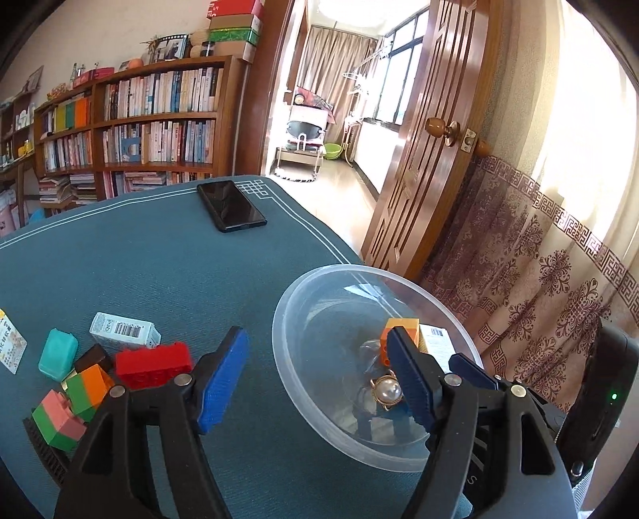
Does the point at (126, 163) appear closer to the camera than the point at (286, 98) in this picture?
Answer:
yes
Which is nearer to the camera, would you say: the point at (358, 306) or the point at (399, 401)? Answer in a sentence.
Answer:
It's the point at (399, 401).
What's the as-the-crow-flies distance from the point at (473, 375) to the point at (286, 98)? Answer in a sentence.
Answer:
I get 436.7 cm.
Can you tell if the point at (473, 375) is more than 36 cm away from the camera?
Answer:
no
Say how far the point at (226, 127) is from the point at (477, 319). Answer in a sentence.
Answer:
The distance is about 122.2 cm.
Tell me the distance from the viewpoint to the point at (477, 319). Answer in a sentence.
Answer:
I'd say 62.5 cm.
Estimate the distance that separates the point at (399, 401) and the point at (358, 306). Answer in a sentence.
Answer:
I'd say 11.4 cm.
